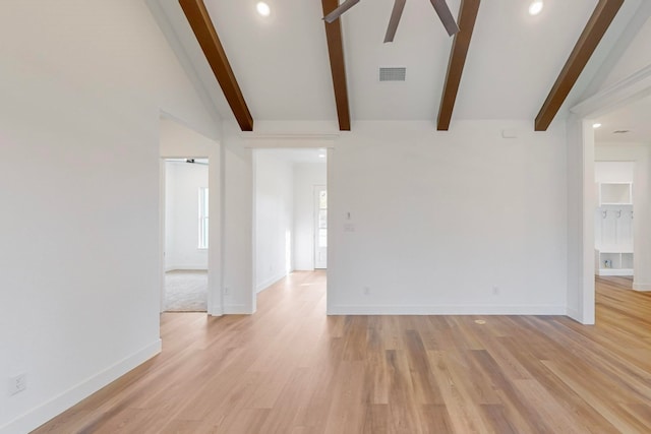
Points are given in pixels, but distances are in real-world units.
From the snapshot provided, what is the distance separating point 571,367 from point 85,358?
401 centimetres

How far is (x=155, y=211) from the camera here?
308cm

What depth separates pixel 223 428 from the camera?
6.54 feet

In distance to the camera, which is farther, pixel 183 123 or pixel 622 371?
pixel 183 123

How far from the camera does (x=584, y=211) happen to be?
392cm

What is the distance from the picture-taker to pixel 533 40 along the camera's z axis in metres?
3.38

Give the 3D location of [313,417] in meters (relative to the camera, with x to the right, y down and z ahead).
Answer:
(-0.08, 1.35, 2.10)

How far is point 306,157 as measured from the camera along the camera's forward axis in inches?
284

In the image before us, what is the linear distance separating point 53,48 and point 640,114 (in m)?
6.50

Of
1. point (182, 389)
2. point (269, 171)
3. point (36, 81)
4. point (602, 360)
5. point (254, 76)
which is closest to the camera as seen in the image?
point (36, 81)

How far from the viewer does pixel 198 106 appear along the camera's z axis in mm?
3848

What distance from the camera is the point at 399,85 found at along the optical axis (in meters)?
3.90

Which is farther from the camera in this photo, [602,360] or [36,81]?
[602,360]

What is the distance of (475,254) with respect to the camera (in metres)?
4.36

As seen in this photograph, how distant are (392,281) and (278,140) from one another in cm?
255

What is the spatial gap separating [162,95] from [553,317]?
5457 mm

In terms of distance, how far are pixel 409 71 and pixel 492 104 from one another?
1.30 m

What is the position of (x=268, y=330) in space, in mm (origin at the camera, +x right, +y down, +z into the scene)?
(-695, 1378, 3781)

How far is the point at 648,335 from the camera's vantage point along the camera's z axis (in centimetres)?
351

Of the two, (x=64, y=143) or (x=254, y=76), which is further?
(x=254, y=76)

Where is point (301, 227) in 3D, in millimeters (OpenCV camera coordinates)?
(-638, 271, 8336)

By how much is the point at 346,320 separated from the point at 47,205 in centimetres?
331

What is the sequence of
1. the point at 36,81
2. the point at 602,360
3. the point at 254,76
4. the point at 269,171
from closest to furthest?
1. the point at 36,81
2. the point at 602,360
3. the point at 254,76
4. the point at 269,171
